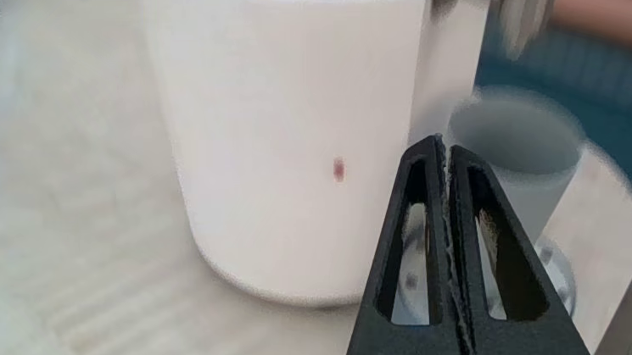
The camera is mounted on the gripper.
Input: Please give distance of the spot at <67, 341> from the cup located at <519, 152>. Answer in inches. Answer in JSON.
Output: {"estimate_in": 12.8}
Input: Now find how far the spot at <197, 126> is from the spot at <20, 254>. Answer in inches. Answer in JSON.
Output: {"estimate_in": 8.6}
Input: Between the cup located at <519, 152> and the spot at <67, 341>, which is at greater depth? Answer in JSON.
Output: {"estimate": "spot at <67, 341>"}
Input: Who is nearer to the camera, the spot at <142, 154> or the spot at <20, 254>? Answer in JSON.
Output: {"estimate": "spot at <20, 254>"}
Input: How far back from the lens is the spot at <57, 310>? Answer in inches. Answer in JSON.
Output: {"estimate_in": 16.3}
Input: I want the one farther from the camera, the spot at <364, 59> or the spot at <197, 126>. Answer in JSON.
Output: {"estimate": "spot at <197, 126>"}
